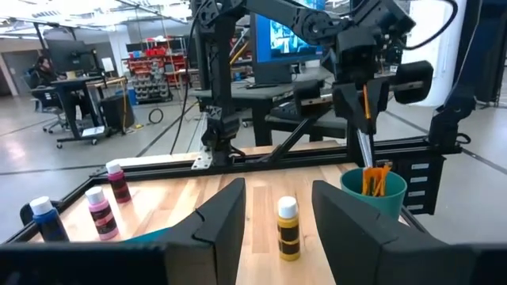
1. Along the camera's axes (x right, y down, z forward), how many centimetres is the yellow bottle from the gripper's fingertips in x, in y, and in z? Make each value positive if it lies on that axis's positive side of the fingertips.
(3.6, 10.7, 26.7)
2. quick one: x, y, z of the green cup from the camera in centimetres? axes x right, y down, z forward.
(15.7, 6.0, 33.8)
